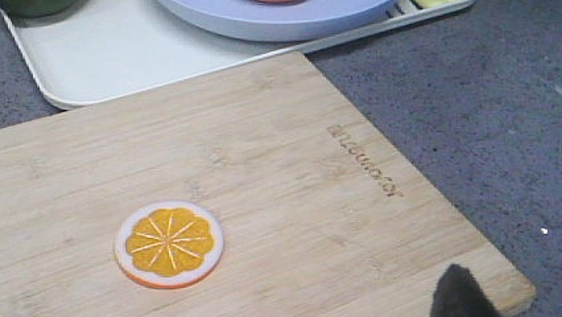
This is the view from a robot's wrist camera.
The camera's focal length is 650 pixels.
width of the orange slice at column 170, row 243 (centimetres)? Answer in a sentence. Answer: The width across the orange slice at column 170, row 243 works out to 6 cm.
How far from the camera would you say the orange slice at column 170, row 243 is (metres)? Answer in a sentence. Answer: The orange slice at column 170, row 243 is at a depth of 0.34 m.
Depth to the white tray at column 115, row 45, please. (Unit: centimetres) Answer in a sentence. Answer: The white tray at column 115, row 45 appears at a camera distance of 50 cm.
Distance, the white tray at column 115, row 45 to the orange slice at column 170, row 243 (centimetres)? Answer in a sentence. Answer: From the white tray at column 115, row 45 to the orange slice at column 170, row 243 it is 22 cm.
